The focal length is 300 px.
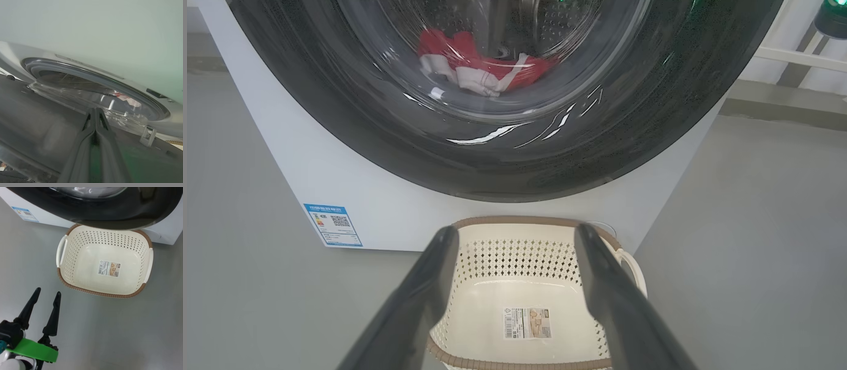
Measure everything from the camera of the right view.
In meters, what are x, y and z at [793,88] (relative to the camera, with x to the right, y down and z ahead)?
(1.214, -0.424, 1.263)

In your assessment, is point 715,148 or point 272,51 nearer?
point 272,51

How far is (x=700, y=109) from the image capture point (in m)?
0.304

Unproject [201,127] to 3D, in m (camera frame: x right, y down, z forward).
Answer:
(-0.853, -0.157, 0.757)

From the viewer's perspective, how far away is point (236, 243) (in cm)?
56.5

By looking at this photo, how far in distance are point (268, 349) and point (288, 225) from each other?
261 millimetres

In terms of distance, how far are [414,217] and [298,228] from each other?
30.4 cm

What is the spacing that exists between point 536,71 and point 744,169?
828 mm

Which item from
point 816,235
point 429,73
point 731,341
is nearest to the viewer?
point 429,73

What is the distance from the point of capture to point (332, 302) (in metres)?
0.498

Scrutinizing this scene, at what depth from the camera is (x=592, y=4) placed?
0.327 meters

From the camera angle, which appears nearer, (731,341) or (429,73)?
(429,73)

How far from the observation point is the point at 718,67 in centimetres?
27.5

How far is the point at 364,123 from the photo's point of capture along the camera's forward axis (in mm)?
342

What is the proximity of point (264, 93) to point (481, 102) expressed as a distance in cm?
26.1

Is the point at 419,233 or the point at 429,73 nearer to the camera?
the point at 429,73

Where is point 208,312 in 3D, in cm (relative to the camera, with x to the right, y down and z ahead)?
(-51.5, 21.4, 46.6)

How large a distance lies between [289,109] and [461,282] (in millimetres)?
358

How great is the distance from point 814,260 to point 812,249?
1.43 inches

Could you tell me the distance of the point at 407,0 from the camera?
357 mm

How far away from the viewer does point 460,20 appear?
38.1cm

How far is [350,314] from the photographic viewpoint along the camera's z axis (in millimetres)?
485

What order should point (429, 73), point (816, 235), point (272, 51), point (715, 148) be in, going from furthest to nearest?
point (715, 148) → point (816, 235) → point (429, 73) → point (272, 51)
